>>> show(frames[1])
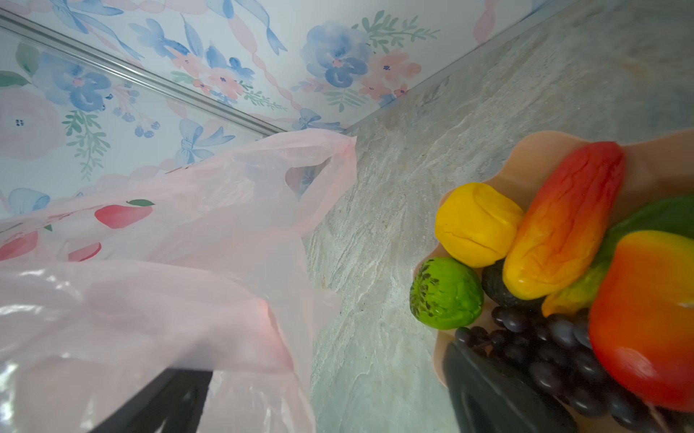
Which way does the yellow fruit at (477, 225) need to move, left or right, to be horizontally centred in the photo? Left.
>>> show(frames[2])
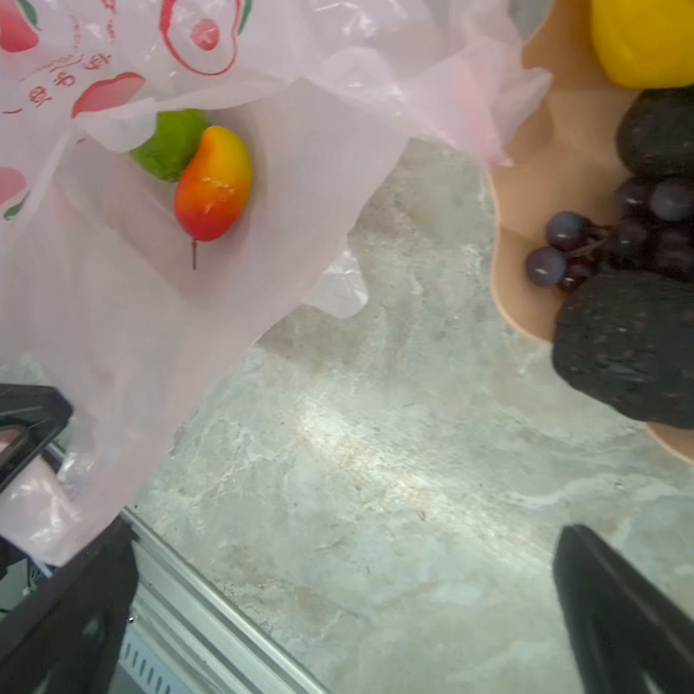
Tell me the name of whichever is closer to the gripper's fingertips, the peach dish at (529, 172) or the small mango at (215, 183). The peach dish.
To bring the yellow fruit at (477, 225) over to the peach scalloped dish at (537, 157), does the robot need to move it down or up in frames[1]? Up.
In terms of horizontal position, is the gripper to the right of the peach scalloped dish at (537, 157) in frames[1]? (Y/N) N.
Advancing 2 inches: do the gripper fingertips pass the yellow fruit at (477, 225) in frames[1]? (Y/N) N.
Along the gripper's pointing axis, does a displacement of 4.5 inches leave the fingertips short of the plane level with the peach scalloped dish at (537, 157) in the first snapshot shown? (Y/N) Y.
